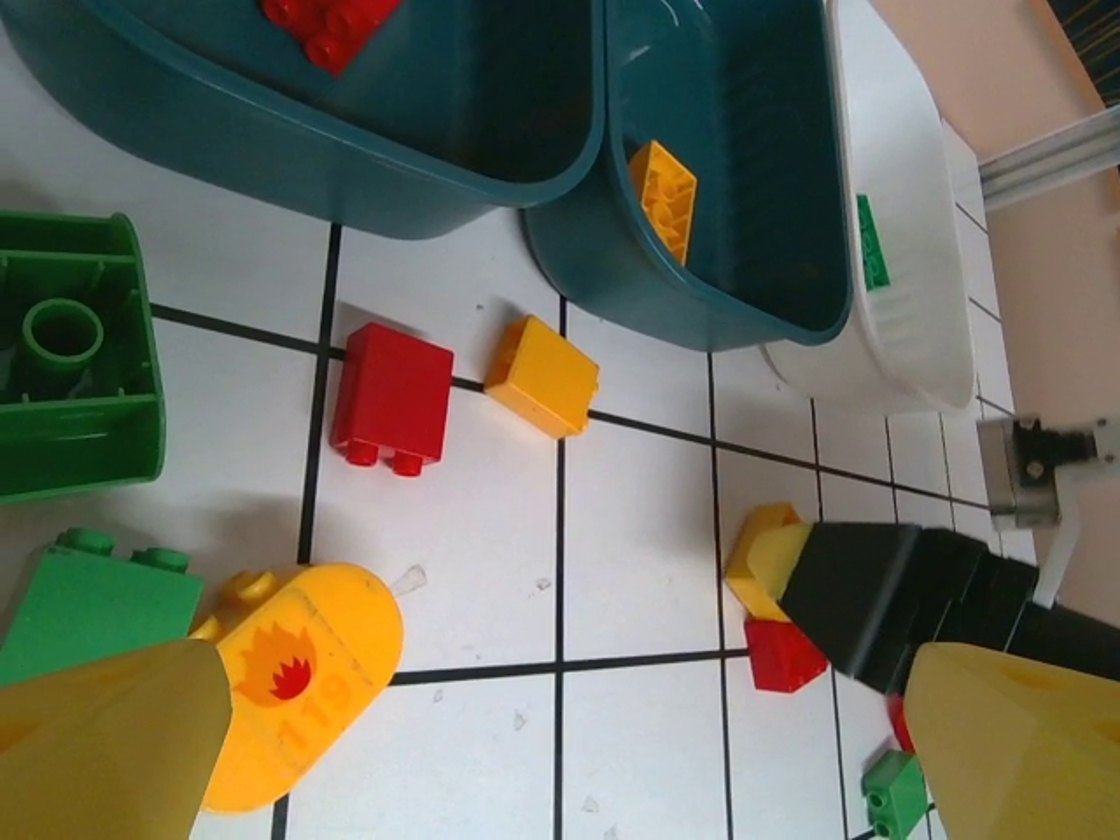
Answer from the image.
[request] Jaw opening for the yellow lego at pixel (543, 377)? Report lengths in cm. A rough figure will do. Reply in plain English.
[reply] The breadth of the yellow lego at pixel (543, 377) is about 4 cm.
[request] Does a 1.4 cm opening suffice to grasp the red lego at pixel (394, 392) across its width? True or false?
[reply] False.
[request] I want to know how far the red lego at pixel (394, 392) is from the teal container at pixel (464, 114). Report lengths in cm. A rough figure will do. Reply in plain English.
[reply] The 3D distance between the red lego at pixel (394, 392) and the teal container at pixel (464, 114) comes to 12 cm.
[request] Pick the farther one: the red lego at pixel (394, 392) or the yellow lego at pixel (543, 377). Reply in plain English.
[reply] For the red lego at pixel (394, 392) versus the yellow lego at pixel (543, 377), the deeper object is the yellow lego.
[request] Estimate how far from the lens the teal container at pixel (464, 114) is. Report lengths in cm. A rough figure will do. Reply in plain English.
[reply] Measured from the camera, the teal container at pixel (464, 114) is 26 cm away.
